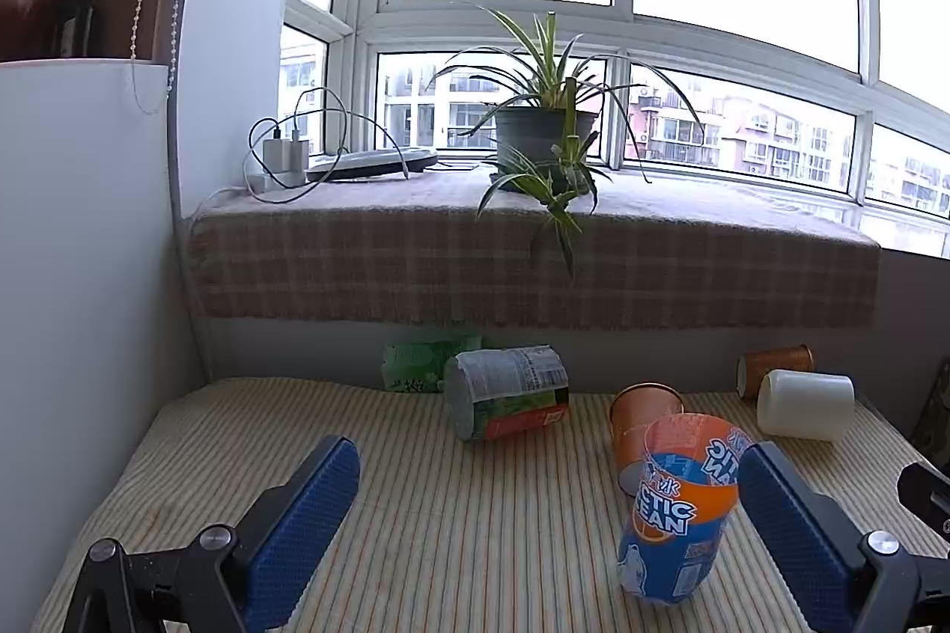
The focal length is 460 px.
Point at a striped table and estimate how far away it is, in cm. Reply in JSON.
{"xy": [467, 557], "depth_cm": 29.5}
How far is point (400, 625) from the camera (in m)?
0.235
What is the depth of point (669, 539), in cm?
23.1
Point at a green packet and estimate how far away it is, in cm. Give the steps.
Pixel: (415, 364)
Edges: (428, 341), (437, 392)
Span in the image = √((437 − 428)² + (392 − 341)²) = 52 px
Real span ≈ 5.8 cm
Distance from the camera = focal length × real span ÷ span in the image = 460 × 5.8 ÷ 52 = 51.3 cm
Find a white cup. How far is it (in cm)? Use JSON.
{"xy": [806, 403], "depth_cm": 41.2}
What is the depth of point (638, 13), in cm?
107.2
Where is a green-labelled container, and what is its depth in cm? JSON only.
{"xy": [504, 392], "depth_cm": 39.0}
